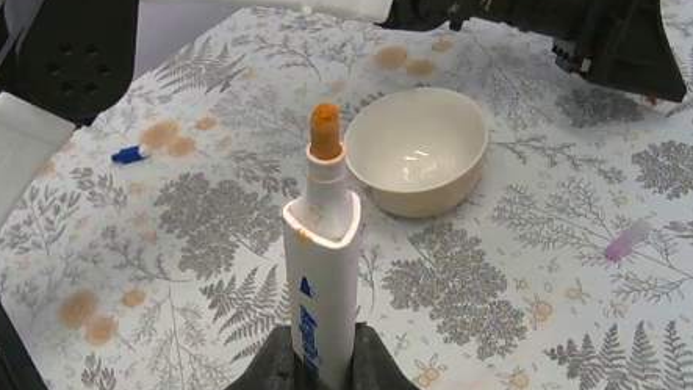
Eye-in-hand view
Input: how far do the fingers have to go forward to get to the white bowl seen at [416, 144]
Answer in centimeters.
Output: 34.6
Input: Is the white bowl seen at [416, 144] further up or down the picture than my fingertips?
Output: up
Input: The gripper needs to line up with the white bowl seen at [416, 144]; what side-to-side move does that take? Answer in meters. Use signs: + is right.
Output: +0.074
